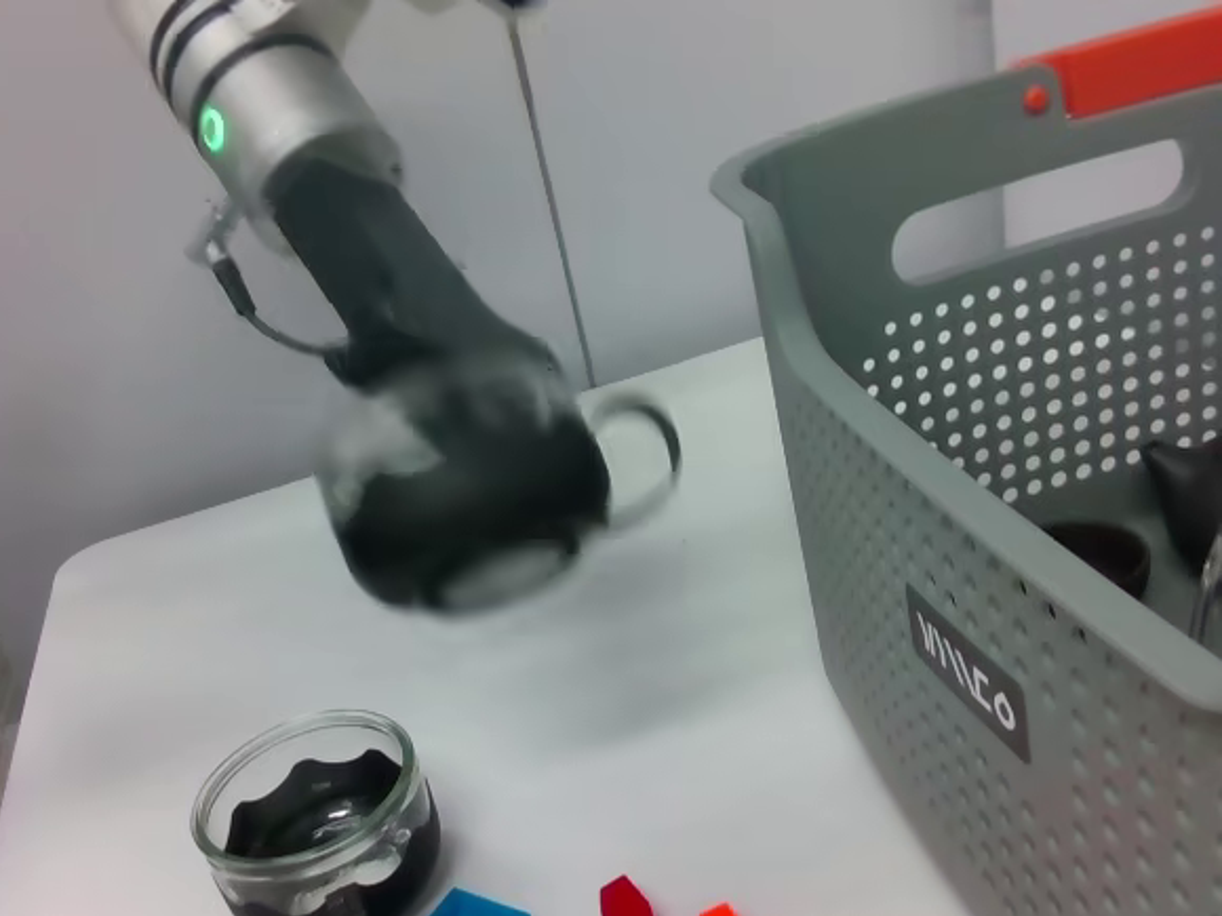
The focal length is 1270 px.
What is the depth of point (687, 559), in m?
0.576
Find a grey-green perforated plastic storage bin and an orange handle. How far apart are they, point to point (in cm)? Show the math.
Grey-green perforated plastic storage bin: pixel (1014, 377), depth: about 48.3 cm
Orange handle: pixel (1168, 57), depth: about 43.9 cm
Difference across the image: about 11.1 cm
Depth difference = 48.3 - 43.9 = 4.4 cm
Distance = sqrt(difference across the image^2 + depth difference^2) = sqrt(11.1^2 + 4.4^2) = 11.9 cm
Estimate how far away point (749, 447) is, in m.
0.660
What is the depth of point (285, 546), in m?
0.682
